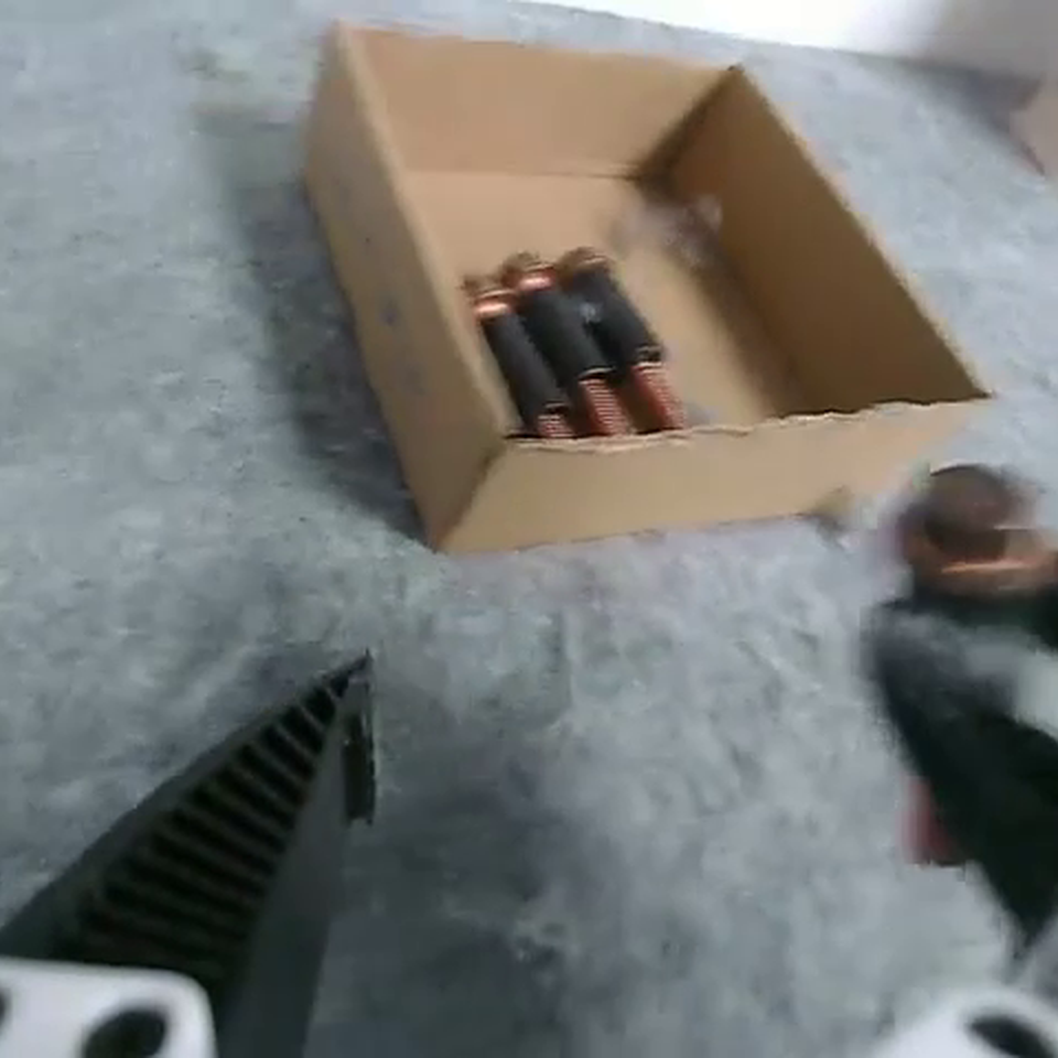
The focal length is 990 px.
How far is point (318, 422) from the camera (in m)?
0.27
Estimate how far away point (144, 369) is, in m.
0.26
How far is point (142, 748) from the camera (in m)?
0.20
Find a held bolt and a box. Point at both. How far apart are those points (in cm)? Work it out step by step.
Held bolt: pixel (966, 530), depth ≈ 12.5 cm
Box: pixel (393, 265), depth ≈ 25.7 cm
Gap across the image ≈ 10.3 cm
Depth gap = 25.7 - 12.5 = 13.2 cm
Straight-line distance = √(gap across the image² + depth gap²) = √(10.3² + 13.2²) = 16.7 cm
